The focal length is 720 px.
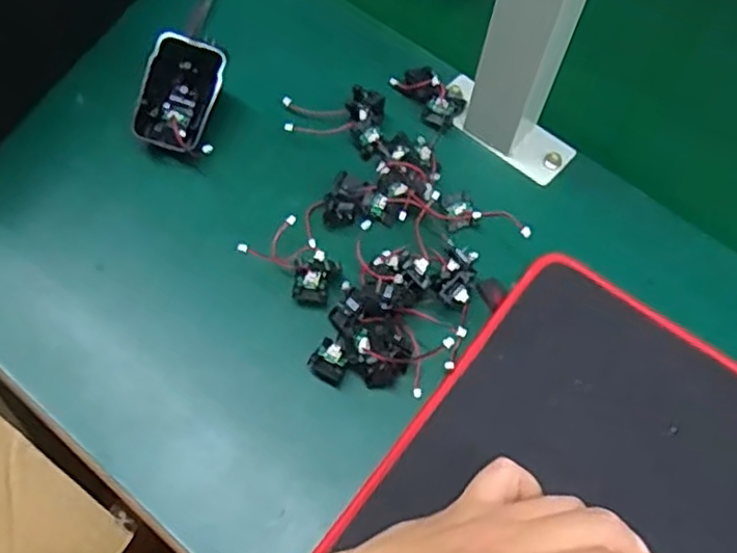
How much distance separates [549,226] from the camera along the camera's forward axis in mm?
461

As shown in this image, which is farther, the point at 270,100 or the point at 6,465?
the point at 270,100

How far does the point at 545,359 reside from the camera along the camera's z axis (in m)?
0.415

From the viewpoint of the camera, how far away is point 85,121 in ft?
1.556

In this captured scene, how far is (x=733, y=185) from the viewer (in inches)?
21.49

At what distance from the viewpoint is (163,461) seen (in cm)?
38.3

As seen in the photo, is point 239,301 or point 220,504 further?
point 239,301

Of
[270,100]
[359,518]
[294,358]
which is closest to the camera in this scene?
[359,518]

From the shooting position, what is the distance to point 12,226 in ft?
1.475

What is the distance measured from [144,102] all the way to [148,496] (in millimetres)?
241

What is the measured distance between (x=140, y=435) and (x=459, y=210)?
22.7cm

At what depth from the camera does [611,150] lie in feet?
1.847

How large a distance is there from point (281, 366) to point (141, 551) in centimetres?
13.4

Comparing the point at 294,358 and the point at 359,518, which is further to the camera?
the point at 294,358

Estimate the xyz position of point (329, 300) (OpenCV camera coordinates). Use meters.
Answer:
(-0.023, 0.014, 0.426)

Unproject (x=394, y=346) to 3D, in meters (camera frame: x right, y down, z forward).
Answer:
(0.015, 0.039, 0.400)

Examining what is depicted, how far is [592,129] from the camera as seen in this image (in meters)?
0.565

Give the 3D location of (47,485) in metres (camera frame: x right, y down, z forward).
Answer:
(-0.174, 0.113, 0.392)

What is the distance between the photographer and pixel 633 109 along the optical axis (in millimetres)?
565

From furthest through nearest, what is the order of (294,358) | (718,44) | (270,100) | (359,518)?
(718,44) → (270,100) → (294,358) → (359,518)

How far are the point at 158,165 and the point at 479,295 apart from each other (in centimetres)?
22.1

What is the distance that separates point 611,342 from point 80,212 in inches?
13.07

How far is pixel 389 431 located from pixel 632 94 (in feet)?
1.128
